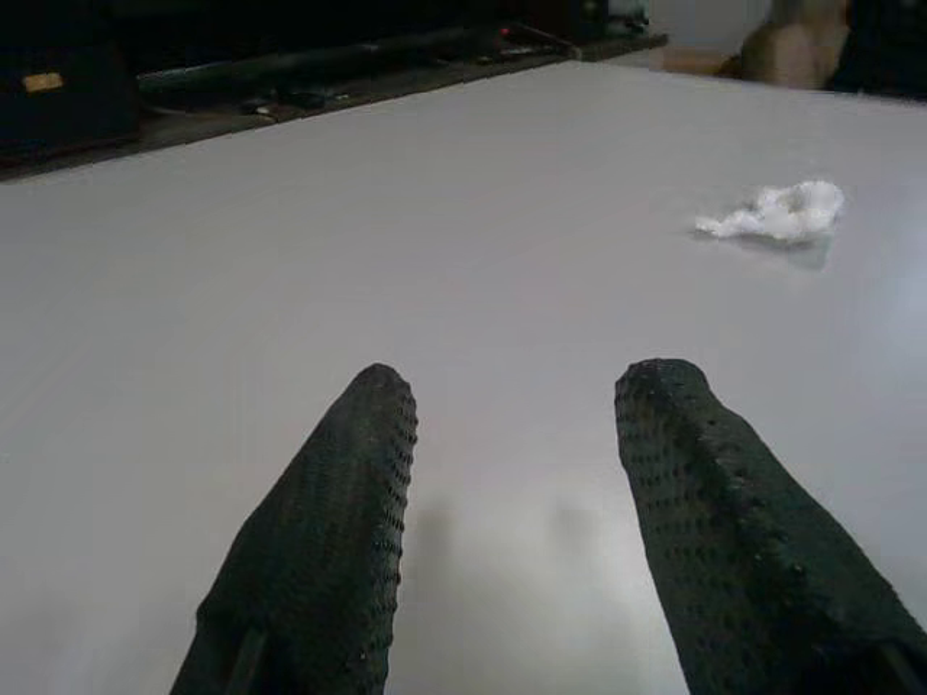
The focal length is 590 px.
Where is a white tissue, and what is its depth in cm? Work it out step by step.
Position in the image: (800, 213)
Edges: (699, 229), (842, 206)
Span in pixels = sqrt((842 - 699)^2 + (229 - 206)^2) = 145 px
Physical span ≈ 9.0 cm
Depth = focal length * physical span / span in pixels = 590 * 9.0 / 145 = 36.6 cm
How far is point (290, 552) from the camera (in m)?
0.061
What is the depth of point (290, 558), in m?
0.061
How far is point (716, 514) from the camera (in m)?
0.067
